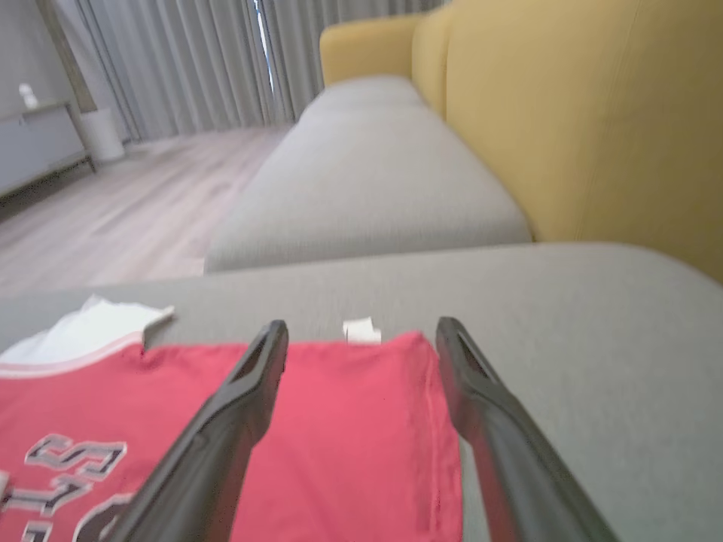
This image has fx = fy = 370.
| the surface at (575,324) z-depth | 1.0 feet. |
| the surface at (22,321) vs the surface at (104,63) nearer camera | The surface at (22,321). |
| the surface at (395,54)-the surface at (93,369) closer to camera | The surface at (93,369). |
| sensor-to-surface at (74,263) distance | 4.6 feet. |
